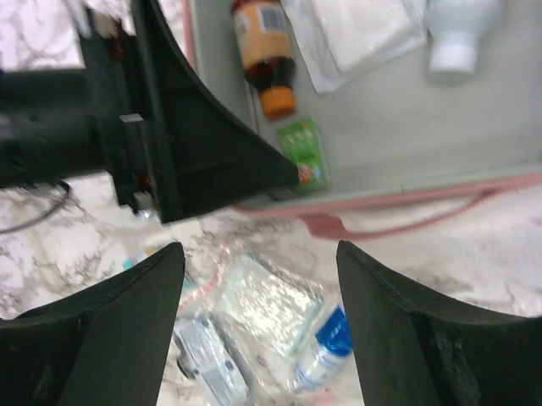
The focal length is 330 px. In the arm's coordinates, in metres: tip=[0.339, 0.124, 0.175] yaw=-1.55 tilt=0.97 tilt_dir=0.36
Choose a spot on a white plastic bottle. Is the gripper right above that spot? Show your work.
White plastic bottle: at (457, 35)
Going straight down, the gripper lands at: (345, 229)
Error right in the image ≈ 0.088 m
Error up in the image ≈ 0.129 m
Image right, in the arm's axes = (cos(yaw), sin(yaw)) = (cos(-1.55), sin(-1.55)) = (0.021, -1.000)
Image up, in the arm's axes = (-sin(yaw), cos(yaw)) = (1.000, 0.021)
Move = error right * image right + error up * image up = 0.088 * (0.021, -1.000) + 0.129 * (1.000, 0.021) = (0.131, -0.085) m
New position = tip + move = (0.339, 0.124) + (0.131, -0.085) = (0.470, 0.039) m
Distance to move = sqrt(0.131^2 + (-0.085)^2) = 0.156 m
Lined up (within 0.02 m)? 0.156 >= 0.02, so no
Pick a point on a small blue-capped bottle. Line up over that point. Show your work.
Small blue-capped bottle: at (326, 345)
Going straight down, the gripper lands at: (345, 229)
Error right in the image ≈ -0.010 m
Error up in the image ≈ -0.094 m
Image right, in the arm's axes = (cos(yaw), sin(yaw)) = (cos(-1.55), sin(-1.55)) = (0.021, -1.000)
Image up, in the arm's axes = (-sin(yaw), cos(yaw)) = (1.000, 0.021)
Move = error right * image right + error up * image up = -0.010 * (0.021, -1.000) + (-0.094) * (1.000, 0.021) = (-0.094, 0.008) m
New position = tip + move = (0.339, 0.124) + (-0.094, 0.008) = (0.245, 0.132) m
Distance to move = sqrt((-0.094)^2 + 0.008^2) = 0.094 m
Already lined up (within 0.02 m)? 0.094 >= 0.02, so no
